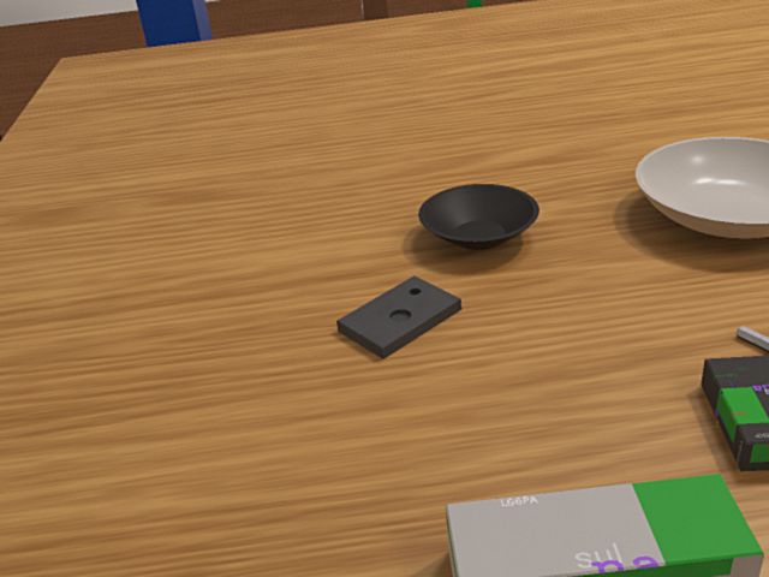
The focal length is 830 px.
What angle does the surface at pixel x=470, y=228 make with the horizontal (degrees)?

approx. 0°

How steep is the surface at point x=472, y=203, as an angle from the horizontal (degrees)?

approx. 41°

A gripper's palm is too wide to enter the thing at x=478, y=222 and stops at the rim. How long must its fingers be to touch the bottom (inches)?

approx. 0.7 in

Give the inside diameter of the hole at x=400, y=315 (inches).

approx. 0.5 in

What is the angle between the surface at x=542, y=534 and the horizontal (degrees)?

approx. 0°

